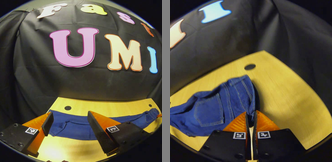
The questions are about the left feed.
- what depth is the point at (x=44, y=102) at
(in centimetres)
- Depth: 61.9 centimetres.
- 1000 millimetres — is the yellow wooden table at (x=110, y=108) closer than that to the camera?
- yes
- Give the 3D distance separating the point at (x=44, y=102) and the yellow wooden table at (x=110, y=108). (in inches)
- I get 24.0 inches.
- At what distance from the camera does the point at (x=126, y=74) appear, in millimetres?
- 416 millimetres from the camera.
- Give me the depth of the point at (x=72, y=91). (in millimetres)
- I'd estimate 542 millimetres.
